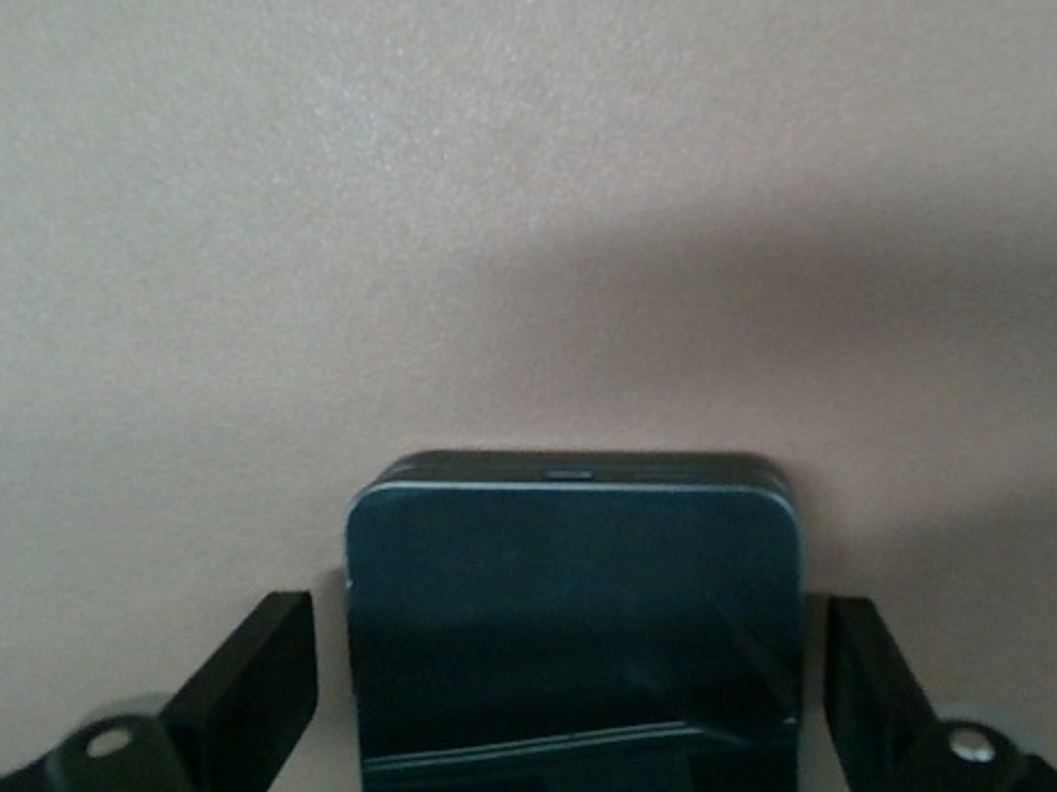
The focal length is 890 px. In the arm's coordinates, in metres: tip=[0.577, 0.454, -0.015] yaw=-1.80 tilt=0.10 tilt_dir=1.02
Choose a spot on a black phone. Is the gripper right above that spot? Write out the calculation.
Black phone: pixel (570, 627)
Where the gripper would land: (578, 619)
Gap right in the image: about 0.004 m
Gap up in the image: about 0.011 m
Image right, in the arm's axes = (cos(yaw), sin(yaw)) = (cos(-1.80), sin(-1.80)) = (-0.227, -0.974)
Image up, in the arm's axes = (-sin(yaw), cos(yaw)) = (0.974, -0.227)
Move = gap right * image right + gap up * image up = 0.004 * (-0.227, -0.974) + 0.011 * (0.974, -0.227) = (0.010, -0.006) m
Goal = tip + move = (0.577, 0.454) + (0.010, -0.006) = (0.587, 0.448) m
Length of the move = sqrt(0.010^2 + (-0.006)^2) = 0.012 m
Lined up (within 0.02 m)? 0.012 < 0.02, so yes
